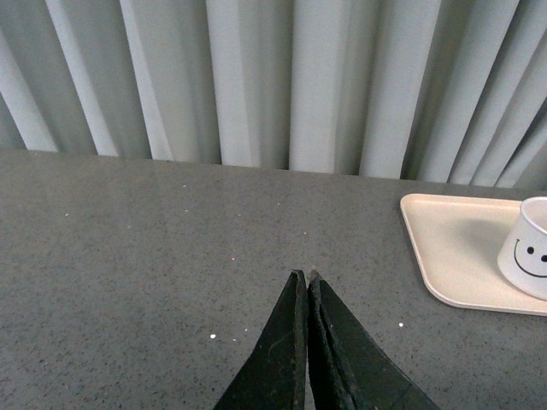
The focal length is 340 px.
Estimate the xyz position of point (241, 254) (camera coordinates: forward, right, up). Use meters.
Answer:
(0.434, -0.040, -0.056)

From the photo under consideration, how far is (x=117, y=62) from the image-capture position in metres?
0.569

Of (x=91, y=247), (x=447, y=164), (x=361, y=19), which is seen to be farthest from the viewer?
(x=447, y=164)

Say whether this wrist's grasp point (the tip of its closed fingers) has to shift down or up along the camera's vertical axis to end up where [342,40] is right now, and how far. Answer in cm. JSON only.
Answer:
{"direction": "up", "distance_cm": 26.1}

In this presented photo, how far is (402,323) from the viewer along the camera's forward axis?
34.8 centimetres

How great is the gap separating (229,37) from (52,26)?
300 millimetres

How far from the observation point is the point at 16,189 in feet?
1.856

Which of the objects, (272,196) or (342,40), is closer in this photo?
(342,40)

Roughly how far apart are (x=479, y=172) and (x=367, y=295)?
1.180 feet

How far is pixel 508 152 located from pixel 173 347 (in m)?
0.571

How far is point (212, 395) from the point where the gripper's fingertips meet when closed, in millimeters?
234

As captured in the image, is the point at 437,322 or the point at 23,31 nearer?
the point at 437,322

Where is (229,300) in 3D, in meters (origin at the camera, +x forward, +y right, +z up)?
(0.370, -0.047, -0.098)

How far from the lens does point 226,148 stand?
61.7cm

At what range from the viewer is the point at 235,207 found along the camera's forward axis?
525mm

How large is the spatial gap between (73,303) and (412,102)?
0.521 m

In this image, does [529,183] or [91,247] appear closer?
[91,247]

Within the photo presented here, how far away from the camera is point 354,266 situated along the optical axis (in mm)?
419

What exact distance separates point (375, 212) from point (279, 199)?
0.494 ft

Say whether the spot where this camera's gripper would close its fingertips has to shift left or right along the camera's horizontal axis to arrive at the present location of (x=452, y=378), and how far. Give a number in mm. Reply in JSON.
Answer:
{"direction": "right", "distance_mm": 151}

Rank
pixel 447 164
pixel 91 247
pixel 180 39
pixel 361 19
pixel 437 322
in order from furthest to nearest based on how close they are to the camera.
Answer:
pixel 447 164
pixel 180 39
pixel 361 19
pixel 91 247
pixel 437 322

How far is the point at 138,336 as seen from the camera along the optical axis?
1.082ft

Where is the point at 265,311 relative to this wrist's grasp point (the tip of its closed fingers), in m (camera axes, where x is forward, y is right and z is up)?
(0.257, -0.017, -0.085)

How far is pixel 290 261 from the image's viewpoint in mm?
423

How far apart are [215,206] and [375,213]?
0.805ft

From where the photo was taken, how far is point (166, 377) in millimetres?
296

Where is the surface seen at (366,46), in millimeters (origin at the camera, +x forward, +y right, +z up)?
(506, 139, 244)
